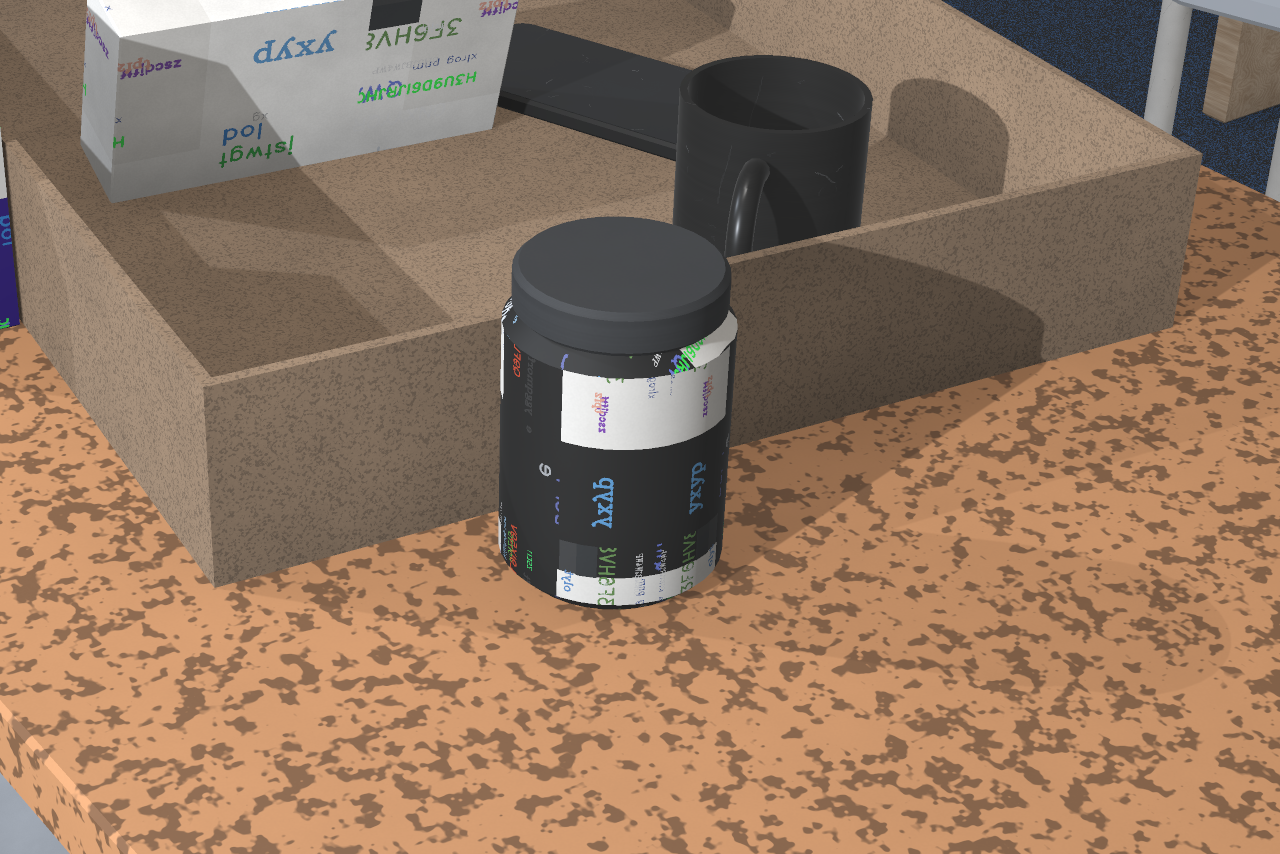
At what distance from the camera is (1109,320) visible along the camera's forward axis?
3.157 feet

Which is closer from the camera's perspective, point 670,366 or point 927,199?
point 670,366

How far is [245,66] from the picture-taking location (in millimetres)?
1009

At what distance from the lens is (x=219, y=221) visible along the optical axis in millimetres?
1021

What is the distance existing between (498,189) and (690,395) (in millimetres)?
315

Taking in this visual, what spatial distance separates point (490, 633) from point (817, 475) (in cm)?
14.9

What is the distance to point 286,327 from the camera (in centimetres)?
94.7

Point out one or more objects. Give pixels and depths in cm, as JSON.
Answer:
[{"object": "mug", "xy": [769, 167], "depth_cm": 92.7}]

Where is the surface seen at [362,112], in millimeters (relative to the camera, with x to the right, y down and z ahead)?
(-118, -134, 1061)

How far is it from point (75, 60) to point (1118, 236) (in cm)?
49.9

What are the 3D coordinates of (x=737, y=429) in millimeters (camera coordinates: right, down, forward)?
(35, 1, 890)

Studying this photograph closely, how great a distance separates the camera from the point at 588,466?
770 mm

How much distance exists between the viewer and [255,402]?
0.779m

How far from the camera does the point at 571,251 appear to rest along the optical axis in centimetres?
77.9

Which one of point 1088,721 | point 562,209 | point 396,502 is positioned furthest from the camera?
point 562,209

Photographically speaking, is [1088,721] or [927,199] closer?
[1088,721]

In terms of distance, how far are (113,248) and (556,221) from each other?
0.590ft

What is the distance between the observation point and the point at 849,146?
93.5 cm
